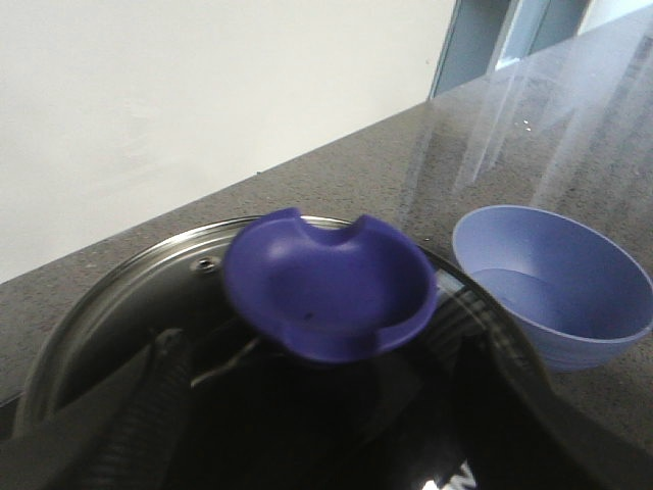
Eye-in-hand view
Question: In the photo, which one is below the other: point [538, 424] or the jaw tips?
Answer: Point [538, 424]

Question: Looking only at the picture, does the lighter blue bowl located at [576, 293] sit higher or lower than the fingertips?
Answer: Higher

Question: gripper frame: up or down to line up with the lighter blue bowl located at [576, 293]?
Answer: Down

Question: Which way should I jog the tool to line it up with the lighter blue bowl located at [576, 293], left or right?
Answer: Right

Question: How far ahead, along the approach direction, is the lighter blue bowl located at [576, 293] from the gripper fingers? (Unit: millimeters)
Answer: 274 mm

